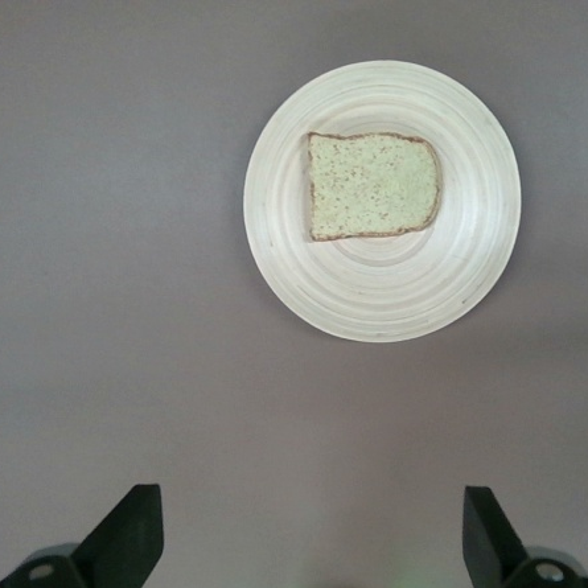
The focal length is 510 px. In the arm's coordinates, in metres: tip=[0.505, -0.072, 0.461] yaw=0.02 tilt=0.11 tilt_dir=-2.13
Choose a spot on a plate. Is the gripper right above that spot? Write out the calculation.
Plate: pixel (381, 296)
Spot straight below the gripper: (359, 308)
Error right in the picture ≈ 0.025 m
Error up in the picture ≈ 0.013 m
Picture right, in the arm's axes = (cos(yaw), sin(yaw)) = (cos(0.02), sin(0.02)) = (1.000, 0.020)
Picture up, in the arm's axes = (-sin(yaw), cos(yaw)) = (-0.020, 1.000)
Move = error right × picture right + error up × picture up = 0.025 × (1.000, 0.020) + 0.013 × (-0.020, 1.000) = (0.025, 0.013) m
Target = tip + move = (0.505, -0.072) + (0.025, 0.013) = (0.530, -0.059) m
Length of the move = √(0.025² + 0.013²) = 0.028 m
Lined up (within 0.02 m)? 0.028 ≥ 0.02, so no
